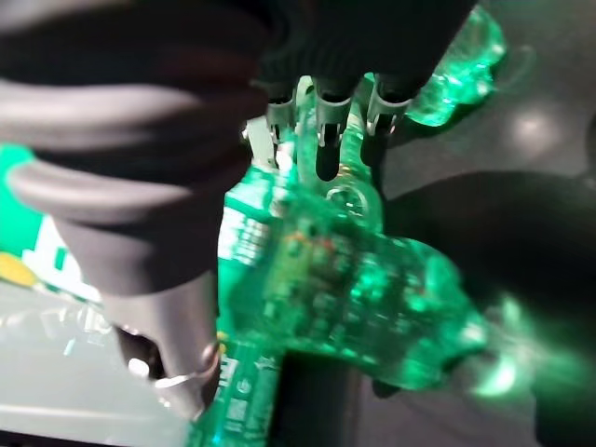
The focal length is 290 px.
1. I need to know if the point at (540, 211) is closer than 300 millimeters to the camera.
Yes
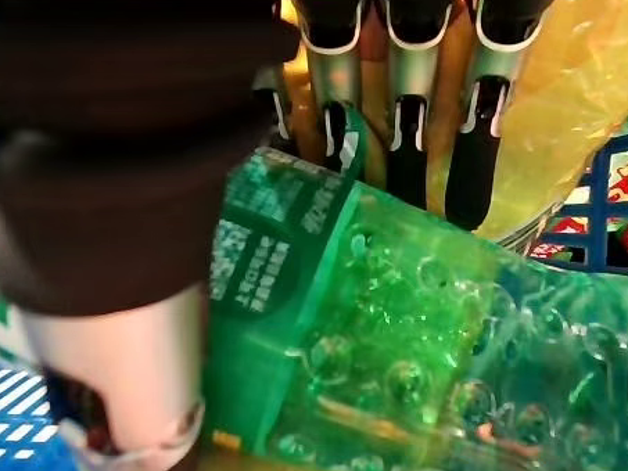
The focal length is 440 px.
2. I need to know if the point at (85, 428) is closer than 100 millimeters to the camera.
Yes
